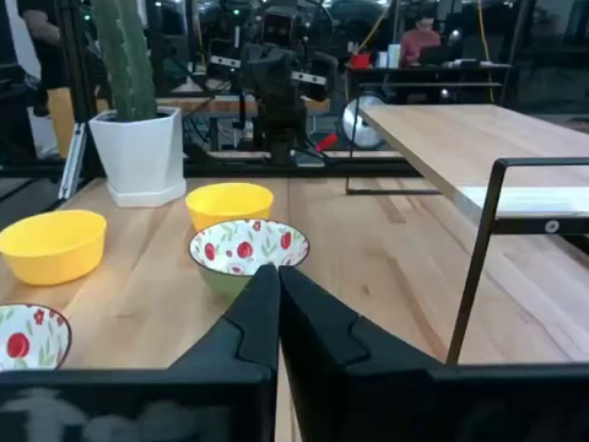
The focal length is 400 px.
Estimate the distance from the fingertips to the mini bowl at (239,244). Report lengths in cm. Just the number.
34.3

